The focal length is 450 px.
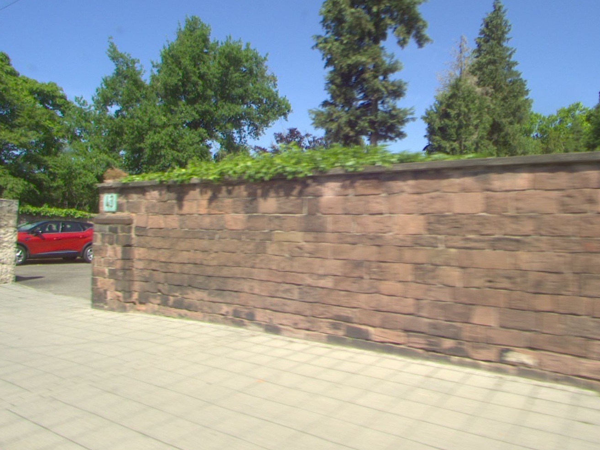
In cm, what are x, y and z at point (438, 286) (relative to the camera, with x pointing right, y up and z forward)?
(141, -61, 446)

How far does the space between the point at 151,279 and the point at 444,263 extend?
4.83m

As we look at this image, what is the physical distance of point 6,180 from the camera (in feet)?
94.7

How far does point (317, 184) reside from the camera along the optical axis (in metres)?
5.43

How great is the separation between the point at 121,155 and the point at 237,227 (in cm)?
2896

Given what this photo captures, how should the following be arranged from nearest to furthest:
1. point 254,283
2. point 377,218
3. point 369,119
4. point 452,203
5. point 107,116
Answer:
point 452,203, point 377,218, point 254,283, point 369,119, point 107,116

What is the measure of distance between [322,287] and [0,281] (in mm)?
9627

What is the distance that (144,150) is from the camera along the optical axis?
30.1 metres

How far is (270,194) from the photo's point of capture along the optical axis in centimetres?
590

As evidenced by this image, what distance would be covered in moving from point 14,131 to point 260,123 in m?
16.4

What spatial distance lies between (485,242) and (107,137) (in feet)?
119

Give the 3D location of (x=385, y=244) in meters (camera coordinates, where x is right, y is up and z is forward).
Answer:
(0.93, -0.20, 4.81)

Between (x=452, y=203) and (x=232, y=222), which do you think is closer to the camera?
(x=452, y=203)

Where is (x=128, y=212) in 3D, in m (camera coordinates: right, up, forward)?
(-2.82, 0.20, 7.78)

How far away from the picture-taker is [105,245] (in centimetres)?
800

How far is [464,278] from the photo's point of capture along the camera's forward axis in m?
4.30

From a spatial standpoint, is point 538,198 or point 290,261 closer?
point 538,198

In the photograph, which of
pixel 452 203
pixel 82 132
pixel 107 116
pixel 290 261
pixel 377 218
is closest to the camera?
pixel 452 203

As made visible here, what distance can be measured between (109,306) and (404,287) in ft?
17.7

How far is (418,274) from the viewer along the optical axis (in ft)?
15.1

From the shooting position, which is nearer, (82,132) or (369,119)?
(369,119)

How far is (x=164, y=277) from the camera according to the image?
23.6ft

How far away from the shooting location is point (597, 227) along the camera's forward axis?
351 centimetres
